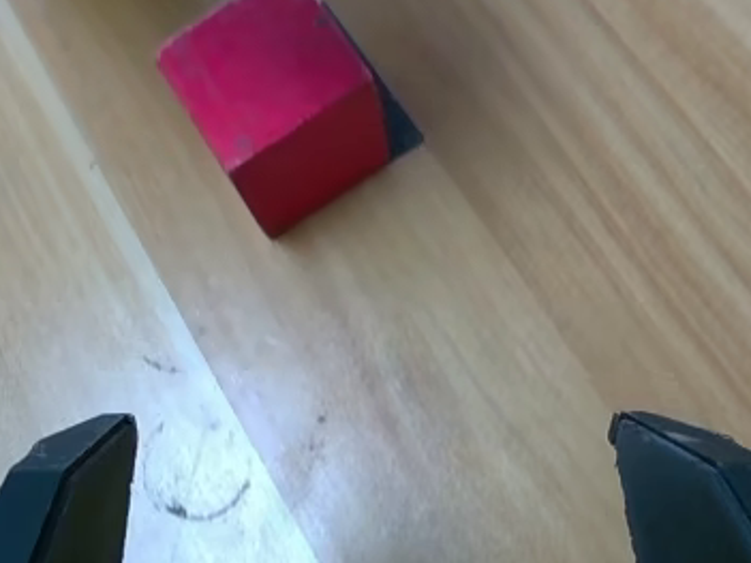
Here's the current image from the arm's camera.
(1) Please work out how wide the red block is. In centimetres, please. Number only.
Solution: 3.9
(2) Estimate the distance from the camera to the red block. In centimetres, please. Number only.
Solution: 19.6
